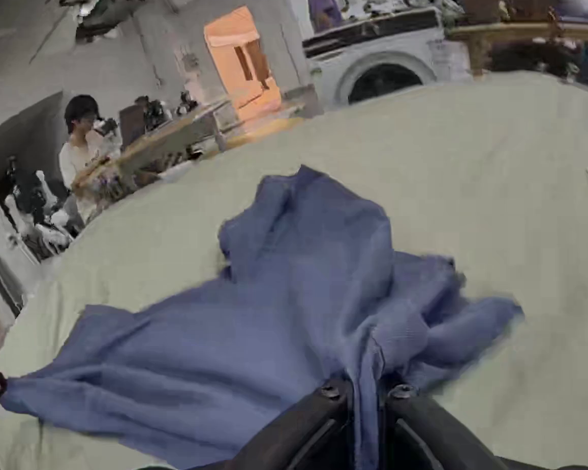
**What distance separates the spot at pixel (273, 20) from the camera? Use inches.**
188.7

**Identify whichever of the spot at pixel (489, 122) and the spot at pixel (216, 80) lies farther from the camera.**
spot at pixel (216, 80)

**For this image, is the spot at pixel (361, 114) less than 18 inches away from the camera? Yes or no?**
No.

**Where along the depth axis is the spot at pixel (193, 268), counting from the camera? Use inches.**
15.6

**Is the spot at pixel (177, 413) more remote from the camera than the spot at pixel (345, 33)? Yes or no?**
No.

